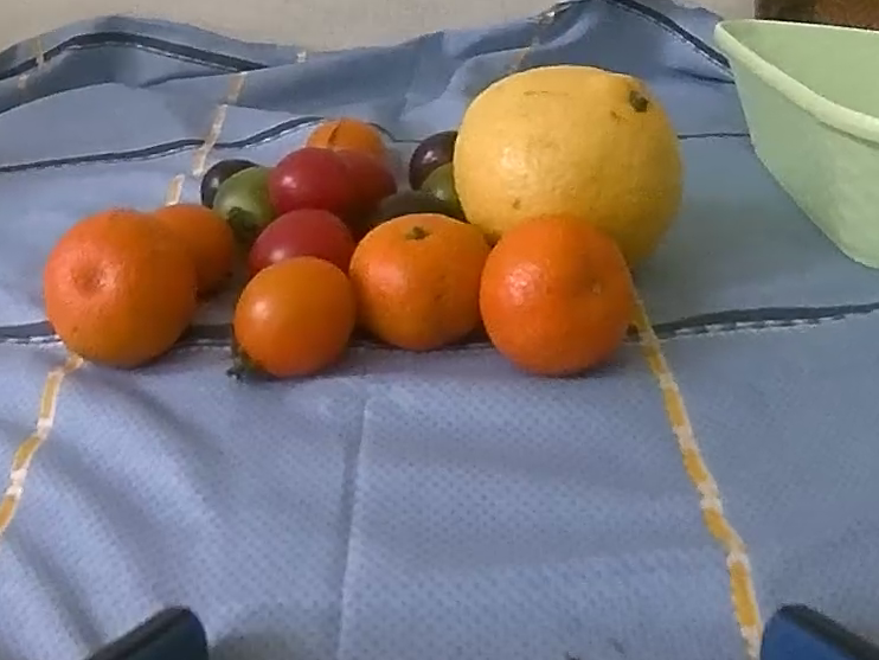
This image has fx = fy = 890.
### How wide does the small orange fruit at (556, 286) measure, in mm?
37 millimeters or so.

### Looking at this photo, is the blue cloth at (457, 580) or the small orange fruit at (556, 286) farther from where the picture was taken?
Probably the small orange fruit.

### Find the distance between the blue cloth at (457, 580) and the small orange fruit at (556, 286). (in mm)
My estimate is 73 millimeters.

